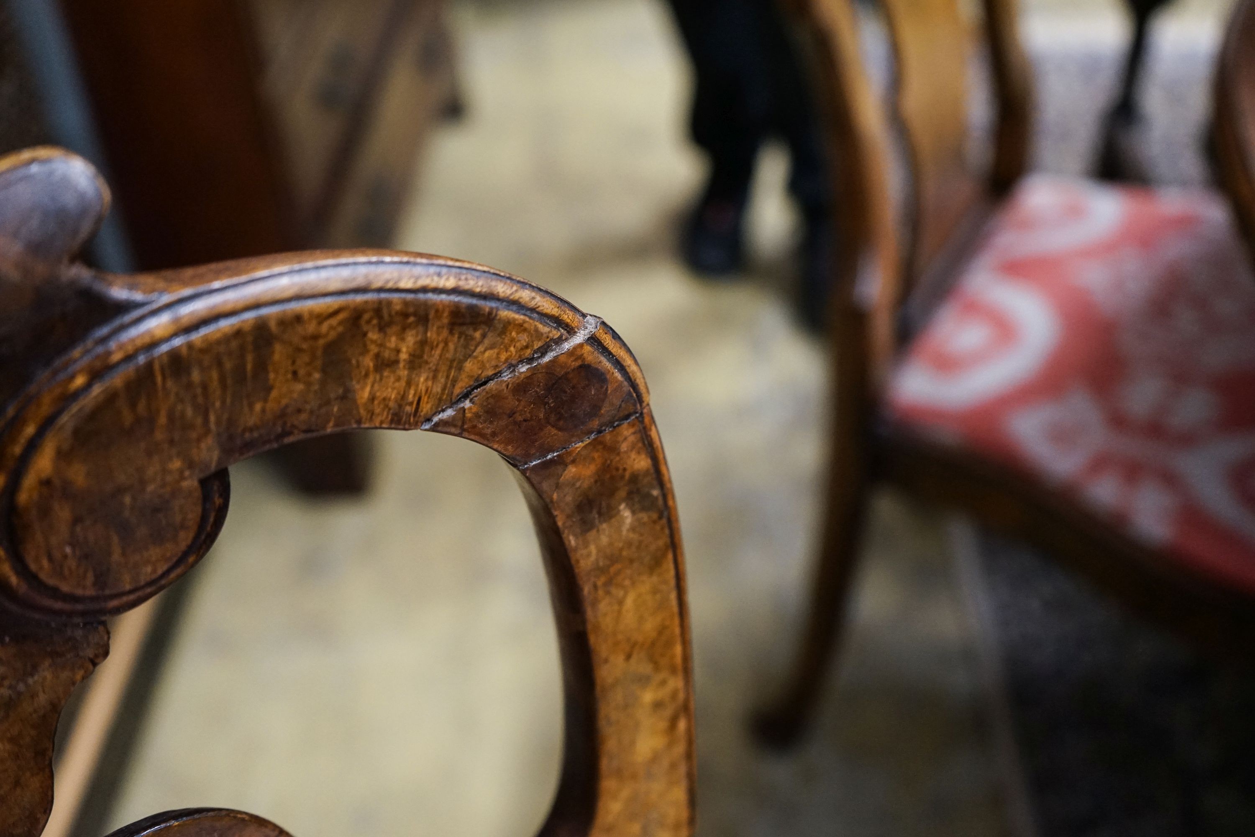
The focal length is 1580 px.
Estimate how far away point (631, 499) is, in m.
1.11
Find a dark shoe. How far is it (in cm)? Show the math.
Position in the image: (816, 273)
Edge pixels: (812, 333), (820, 214)
Size in the image = √((820 − 812)² + (333 − 214)²) = 119 px
Actual size ≈ 18.0 cm
Depth = focal length × actual size / size in the image = 1580 × 18.0 / 119 = 239.0 cm
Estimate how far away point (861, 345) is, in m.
1.65
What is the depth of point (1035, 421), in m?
1.63
